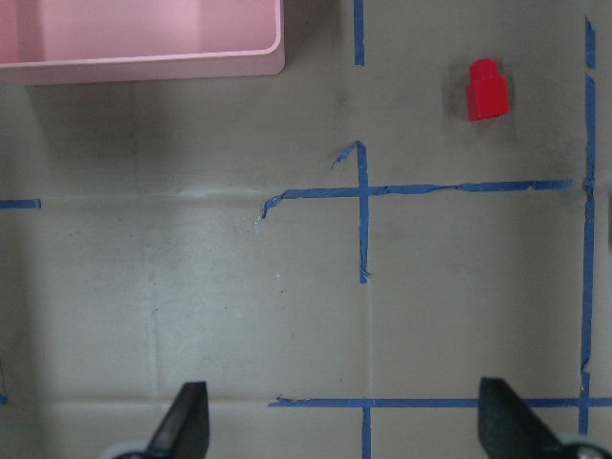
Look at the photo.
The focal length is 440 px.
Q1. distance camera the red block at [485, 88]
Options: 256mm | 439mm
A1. 439mm

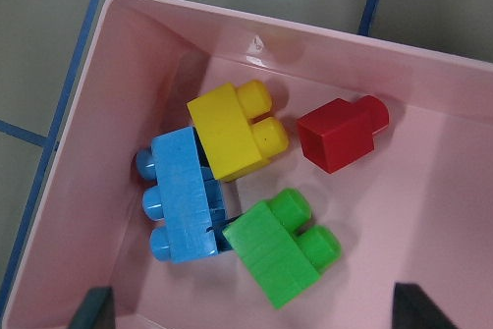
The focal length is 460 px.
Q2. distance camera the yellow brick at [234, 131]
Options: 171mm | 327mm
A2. 327mm

